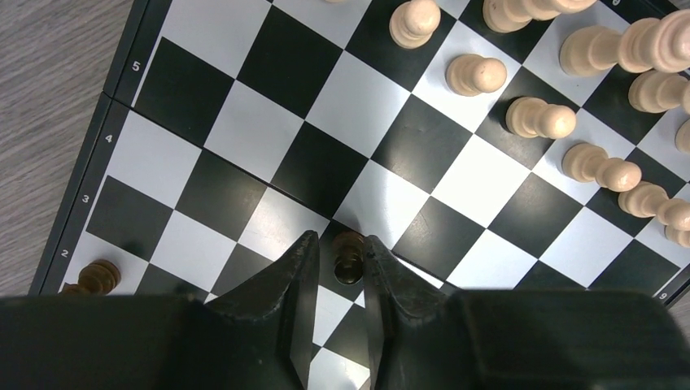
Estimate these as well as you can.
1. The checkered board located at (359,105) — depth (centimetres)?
Depth: 14.3 cm.
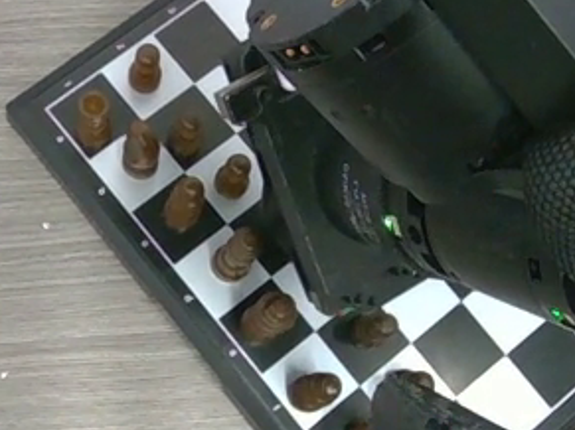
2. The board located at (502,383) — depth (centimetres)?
Depth: 40.7 cm.
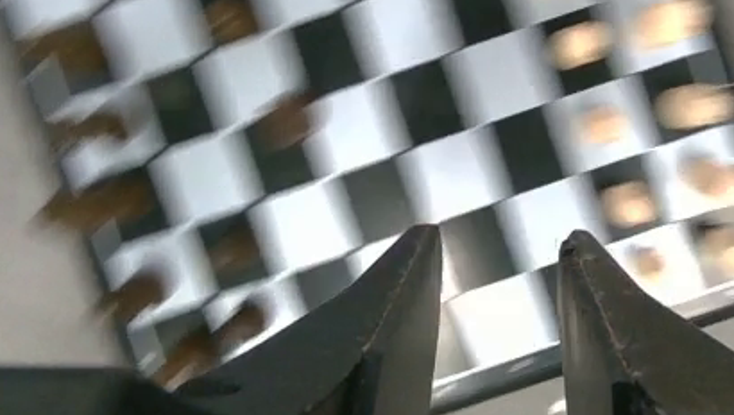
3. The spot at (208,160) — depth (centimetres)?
Depth: 33.0 cm.
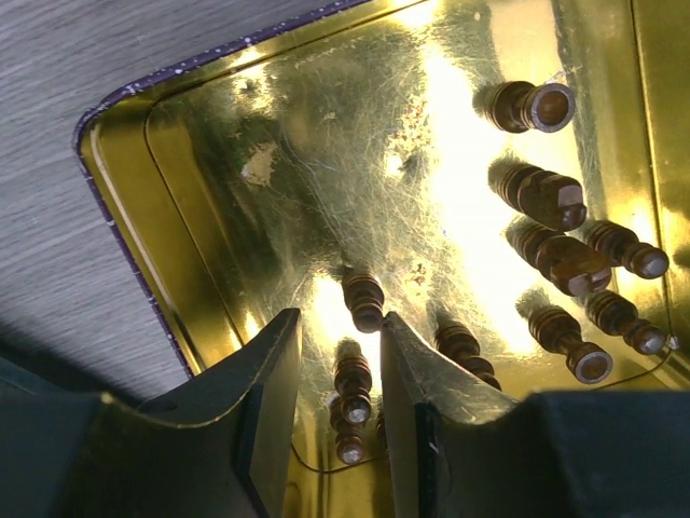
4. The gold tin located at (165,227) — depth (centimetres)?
Depth: 15.0 cm.
